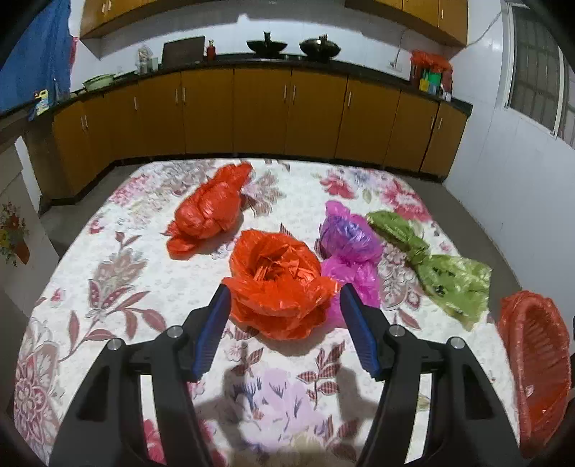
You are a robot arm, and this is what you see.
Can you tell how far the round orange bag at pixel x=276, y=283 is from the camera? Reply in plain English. The depth is 13.9 cm.
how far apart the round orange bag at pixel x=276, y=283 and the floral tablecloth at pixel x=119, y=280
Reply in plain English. Close to 17.1 cm.
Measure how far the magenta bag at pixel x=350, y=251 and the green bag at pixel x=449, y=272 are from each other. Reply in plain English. It comes to 13.8 cm.
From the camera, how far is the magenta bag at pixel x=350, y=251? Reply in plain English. It's roughly 18.9 cm from the lens.
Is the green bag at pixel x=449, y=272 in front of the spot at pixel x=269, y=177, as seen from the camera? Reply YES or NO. YES
